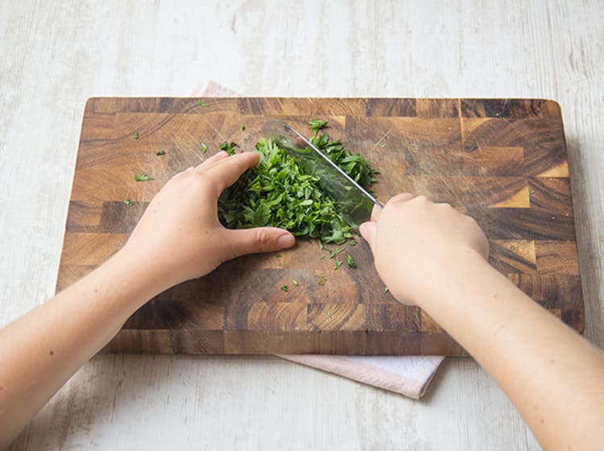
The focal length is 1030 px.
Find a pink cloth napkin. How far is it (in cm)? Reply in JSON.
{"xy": [360, 366], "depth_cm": 87.3}
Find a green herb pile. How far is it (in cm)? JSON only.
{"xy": [291, 192], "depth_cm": 88.9}
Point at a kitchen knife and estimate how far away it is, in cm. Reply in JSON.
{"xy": [324, 172], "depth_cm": 88.5}
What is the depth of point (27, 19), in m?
1.070
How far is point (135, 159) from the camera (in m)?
0.928
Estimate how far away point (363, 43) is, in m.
1.056
